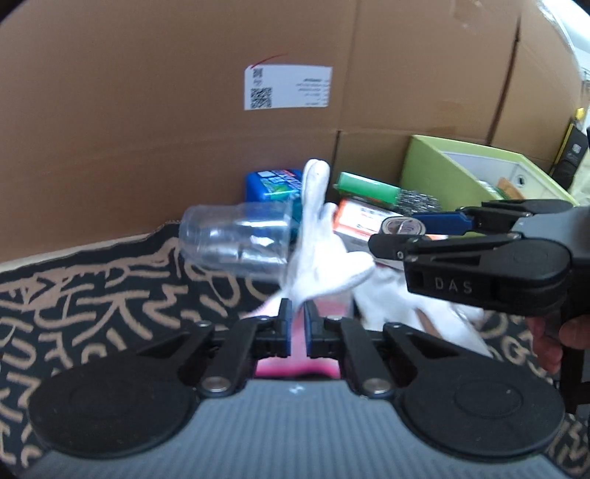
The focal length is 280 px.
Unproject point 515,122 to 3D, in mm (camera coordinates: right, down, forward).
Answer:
(431, -229, 374)

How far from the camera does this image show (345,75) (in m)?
0.22

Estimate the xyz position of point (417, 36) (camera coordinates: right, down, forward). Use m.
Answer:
(0.130, -0.217, 0.213)

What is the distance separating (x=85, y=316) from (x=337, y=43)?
12.16 inches

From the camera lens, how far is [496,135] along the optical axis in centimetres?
37.4

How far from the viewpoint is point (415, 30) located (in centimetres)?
20.8

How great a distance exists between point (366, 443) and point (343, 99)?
10.48 inches

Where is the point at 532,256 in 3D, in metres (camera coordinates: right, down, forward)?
(0.114, 0.008, 0.096)

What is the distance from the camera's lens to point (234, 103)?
0.669 ft

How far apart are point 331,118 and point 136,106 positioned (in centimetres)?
17.7

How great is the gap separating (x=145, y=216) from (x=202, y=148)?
0.279 ft

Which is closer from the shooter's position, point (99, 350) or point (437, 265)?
point (437, 265)

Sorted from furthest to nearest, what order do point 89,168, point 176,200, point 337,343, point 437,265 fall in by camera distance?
point 176,200, point 89,168, point 437,265, point 337,343

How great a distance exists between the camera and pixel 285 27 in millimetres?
174

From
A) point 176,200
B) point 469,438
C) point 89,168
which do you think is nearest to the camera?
point 469,438

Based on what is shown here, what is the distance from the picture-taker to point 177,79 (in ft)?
0.56

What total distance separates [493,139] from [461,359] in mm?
492

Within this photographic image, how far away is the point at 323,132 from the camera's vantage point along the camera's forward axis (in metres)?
0.26

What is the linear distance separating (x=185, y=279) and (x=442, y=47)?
366 millimetres

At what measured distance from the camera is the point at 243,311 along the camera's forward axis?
0.621 ft

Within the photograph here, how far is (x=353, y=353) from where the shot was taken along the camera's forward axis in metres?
0.08

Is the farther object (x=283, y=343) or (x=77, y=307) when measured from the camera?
(x=77, y=307)

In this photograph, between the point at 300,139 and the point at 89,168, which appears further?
the point at 300,139
